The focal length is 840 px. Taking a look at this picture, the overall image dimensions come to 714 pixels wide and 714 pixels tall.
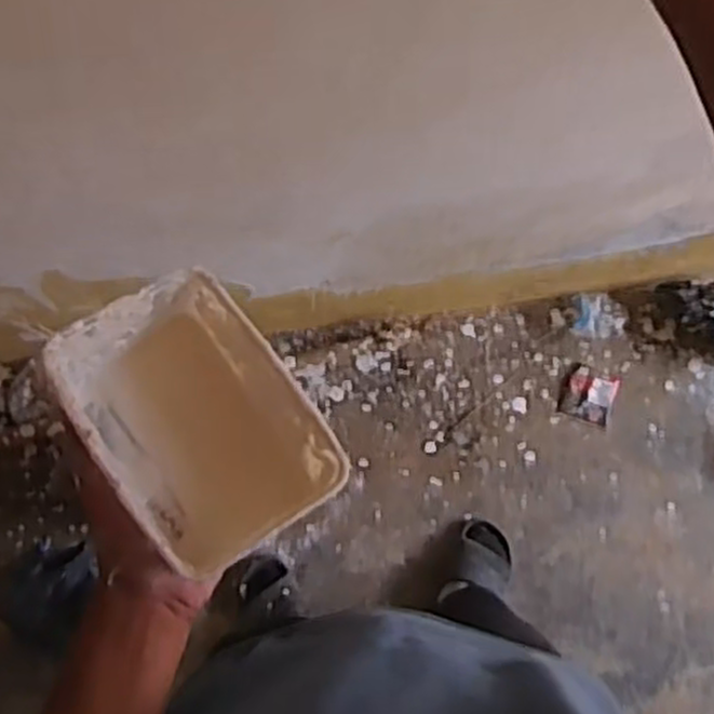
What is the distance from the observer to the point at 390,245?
1076mm

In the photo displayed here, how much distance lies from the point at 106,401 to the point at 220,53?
0.254 metres

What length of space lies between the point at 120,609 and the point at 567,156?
1.962 feet

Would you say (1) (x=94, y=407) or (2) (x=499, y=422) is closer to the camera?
(1) (x=94, y=407)

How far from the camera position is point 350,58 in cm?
62.4

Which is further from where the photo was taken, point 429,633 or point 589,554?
point 589,554

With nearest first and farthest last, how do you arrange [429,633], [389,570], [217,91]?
[429,633], [217,91], [389,570]

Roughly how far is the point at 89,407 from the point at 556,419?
108.5cm

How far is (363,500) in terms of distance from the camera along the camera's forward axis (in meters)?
1.422

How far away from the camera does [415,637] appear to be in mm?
555

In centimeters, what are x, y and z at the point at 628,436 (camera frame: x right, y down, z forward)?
(45.9, 13.8, 148.0)

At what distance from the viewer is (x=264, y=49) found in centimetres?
59.5

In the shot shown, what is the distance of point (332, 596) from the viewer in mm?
1370

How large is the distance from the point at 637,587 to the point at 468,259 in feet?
2.156

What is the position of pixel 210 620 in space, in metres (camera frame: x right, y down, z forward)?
(-0.236, 0.423, 1.318)

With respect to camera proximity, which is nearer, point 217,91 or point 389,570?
point 217,91

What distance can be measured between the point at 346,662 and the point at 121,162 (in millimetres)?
474

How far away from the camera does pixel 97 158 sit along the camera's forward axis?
719 millimetres

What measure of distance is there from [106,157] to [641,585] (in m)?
1.139

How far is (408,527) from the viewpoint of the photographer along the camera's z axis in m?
1.425

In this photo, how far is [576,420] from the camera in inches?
58.15

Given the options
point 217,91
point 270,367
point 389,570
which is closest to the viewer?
point 270,367

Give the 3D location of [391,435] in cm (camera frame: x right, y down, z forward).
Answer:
(5.7, 13.5, 144.5)
